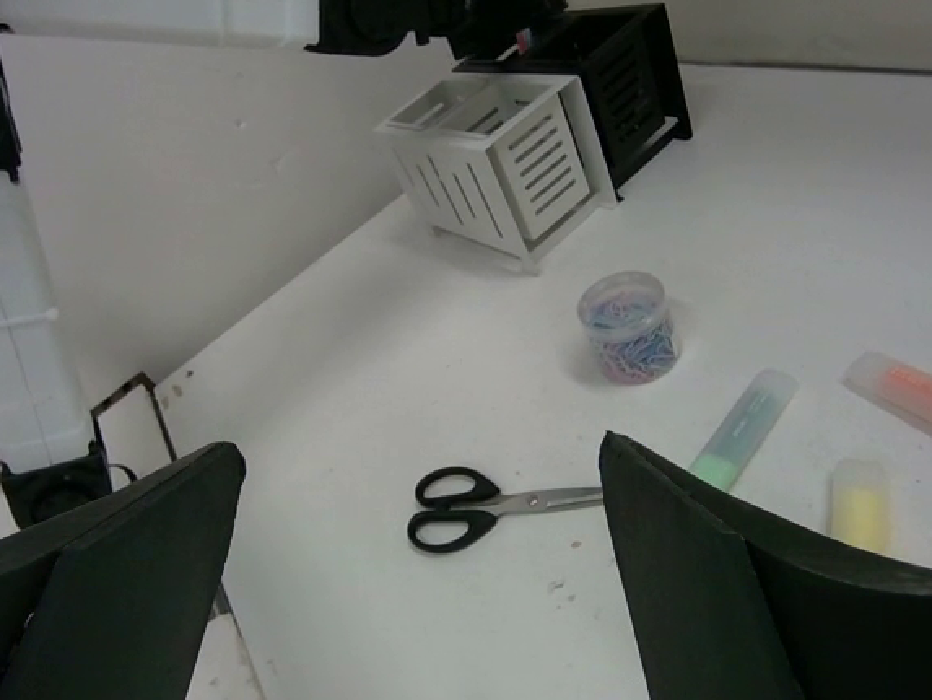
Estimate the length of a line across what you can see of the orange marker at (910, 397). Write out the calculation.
Real size ≈ 2.8 cm
Edge pixels: (899, 416), (925, 373)
Size in pixels = √((925 − 899)² + (416 − 373)²) = 50 px
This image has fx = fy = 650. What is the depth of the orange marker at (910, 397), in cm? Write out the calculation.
Distance from the camera = focal length × real size / size in pixels = 650 × 2.8 / 50 = 36.4 cm
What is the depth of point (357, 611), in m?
0.41
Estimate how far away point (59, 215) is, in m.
0.67
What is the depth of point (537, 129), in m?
0.52
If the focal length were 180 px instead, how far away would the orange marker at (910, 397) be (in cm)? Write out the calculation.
Distance from the camera = focal length × real size / size in pixels = 180 × 2.8 / 50 = 10.1 cm
